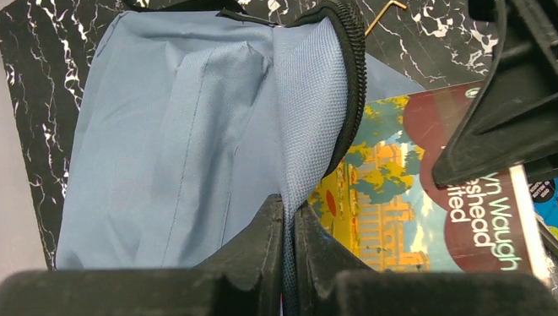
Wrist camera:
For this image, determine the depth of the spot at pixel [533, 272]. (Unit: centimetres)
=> 17.8 centimetres
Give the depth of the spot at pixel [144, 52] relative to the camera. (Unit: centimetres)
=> 34.9 centimetres
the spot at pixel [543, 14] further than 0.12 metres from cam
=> Yes
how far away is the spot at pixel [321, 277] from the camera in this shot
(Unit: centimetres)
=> 7.0 centimetres
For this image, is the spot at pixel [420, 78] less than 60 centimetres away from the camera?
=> Yes
